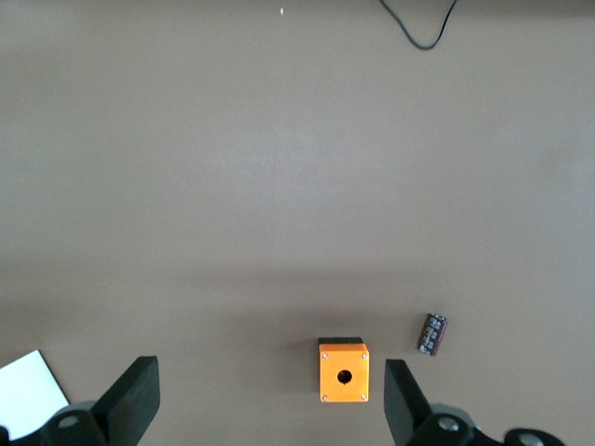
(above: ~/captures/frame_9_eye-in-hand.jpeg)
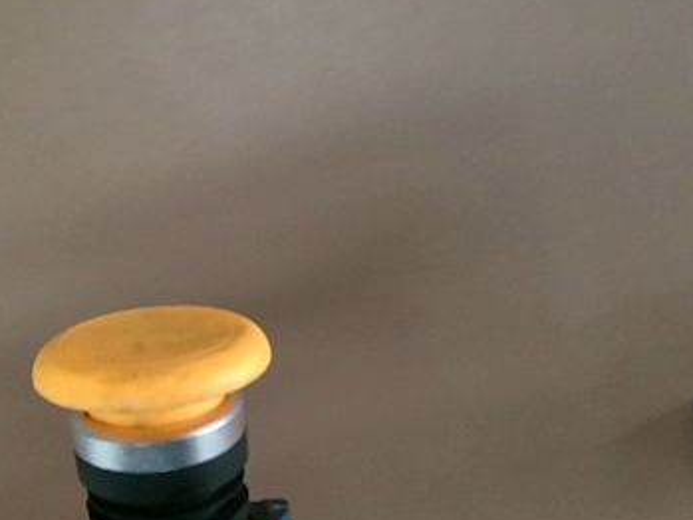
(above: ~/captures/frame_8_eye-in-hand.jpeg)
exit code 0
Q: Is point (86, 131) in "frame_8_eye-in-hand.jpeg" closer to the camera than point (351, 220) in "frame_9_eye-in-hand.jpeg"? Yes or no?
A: yes
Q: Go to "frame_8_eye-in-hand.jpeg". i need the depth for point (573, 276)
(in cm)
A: 52.2
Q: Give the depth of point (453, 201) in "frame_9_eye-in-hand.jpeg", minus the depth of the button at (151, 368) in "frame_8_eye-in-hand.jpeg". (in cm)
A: 49.5
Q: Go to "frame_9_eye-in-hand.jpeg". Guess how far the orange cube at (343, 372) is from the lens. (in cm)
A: 57.8
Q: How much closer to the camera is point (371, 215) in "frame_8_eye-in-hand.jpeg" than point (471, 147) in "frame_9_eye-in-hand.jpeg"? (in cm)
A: 10.7
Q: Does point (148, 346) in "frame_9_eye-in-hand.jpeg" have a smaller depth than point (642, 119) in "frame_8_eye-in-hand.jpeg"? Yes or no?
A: no
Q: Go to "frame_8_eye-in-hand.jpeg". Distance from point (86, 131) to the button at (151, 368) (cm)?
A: 39.5
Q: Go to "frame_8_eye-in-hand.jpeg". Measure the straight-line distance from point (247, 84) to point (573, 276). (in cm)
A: 24.2
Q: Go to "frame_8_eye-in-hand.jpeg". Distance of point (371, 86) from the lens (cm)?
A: 48.5
